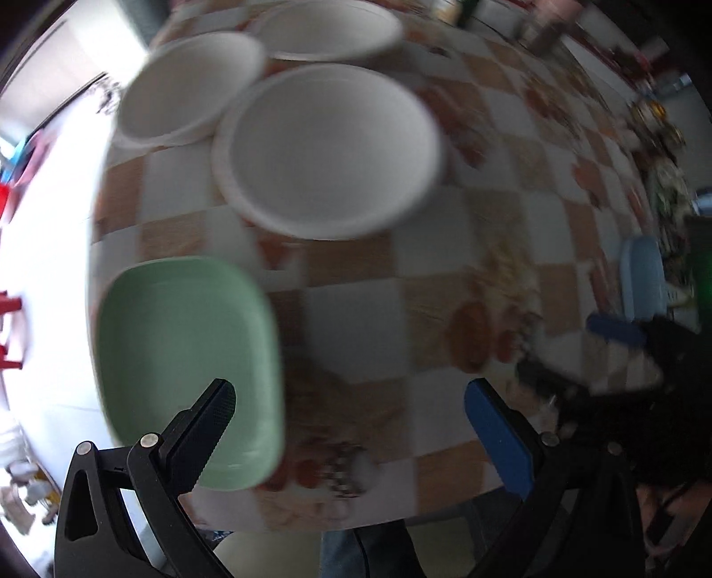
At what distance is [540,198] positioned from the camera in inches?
7.48

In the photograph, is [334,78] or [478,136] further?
[478,136]

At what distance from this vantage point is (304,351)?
16.8cm

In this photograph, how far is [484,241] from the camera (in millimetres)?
182

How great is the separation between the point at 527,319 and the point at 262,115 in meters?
0.239

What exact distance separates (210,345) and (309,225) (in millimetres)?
99

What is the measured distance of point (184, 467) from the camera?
2.43 inches

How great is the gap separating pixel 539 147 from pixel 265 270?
279mm

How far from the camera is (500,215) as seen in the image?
18.4 centimetres

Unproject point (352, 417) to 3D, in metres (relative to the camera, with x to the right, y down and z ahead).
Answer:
(0.002, 0.075, 0.170)

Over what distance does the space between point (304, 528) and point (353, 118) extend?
310 mm

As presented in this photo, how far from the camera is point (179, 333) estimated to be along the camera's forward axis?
15.6 centimetres

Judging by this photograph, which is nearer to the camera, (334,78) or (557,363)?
(334,78)

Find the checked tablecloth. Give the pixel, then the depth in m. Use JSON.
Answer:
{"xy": [435, 248], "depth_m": 0.178}

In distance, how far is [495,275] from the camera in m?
0.182

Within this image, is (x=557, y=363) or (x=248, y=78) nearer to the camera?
(x=248, y=78)

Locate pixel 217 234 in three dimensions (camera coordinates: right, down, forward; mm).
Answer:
(-86, -45, 161)

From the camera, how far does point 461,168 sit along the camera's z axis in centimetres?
18.1
